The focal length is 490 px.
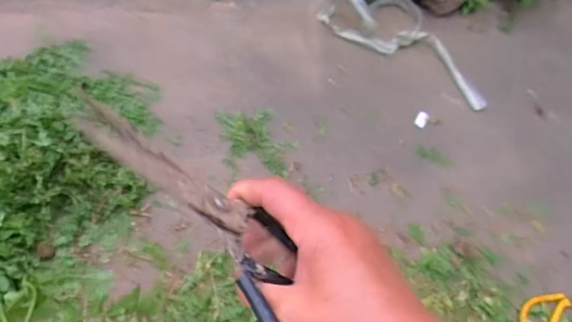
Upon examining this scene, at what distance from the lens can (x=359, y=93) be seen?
938mm

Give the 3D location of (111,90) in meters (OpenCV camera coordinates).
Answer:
(-0.319, -0.129, 0.900)

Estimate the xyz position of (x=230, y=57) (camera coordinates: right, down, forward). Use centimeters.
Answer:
(-10.8, -20.0, 95.6)

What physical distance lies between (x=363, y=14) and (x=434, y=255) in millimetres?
484

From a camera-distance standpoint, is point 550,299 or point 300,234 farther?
point 550,299

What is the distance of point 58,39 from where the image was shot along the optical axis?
0.968 metres

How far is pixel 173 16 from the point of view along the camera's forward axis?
1005 millimetres

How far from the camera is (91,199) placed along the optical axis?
2.489 feet

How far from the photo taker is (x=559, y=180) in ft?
2.785

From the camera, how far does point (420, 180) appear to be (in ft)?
2.767

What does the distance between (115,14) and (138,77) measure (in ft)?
0.594

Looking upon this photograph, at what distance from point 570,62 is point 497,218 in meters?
0.438

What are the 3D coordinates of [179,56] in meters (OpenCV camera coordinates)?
(-0.206, -0.200, 0.949)

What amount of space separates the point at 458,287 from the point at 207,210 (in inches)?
24.21

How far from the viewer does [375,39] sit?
98.8cm

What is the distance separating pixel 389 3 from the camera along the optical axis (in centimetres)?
102.9

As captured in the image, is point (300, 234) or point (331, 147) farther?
point (331, 147)

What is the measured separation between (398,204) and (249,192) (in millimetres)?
597

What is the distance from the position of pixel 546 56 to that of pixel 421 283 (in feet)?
1.843

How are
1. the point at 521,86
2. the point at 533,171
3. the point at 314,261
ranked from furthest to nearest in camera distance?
the point at 521,86
the point at 533,171
the point at 314,261

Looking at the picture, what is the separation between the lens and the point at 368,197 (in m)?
0.832

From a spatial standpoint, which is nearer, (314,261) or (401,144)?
(314,261)

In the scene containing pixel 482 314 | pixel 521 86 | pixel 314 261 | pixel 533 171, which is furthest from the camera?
pixel 521 86
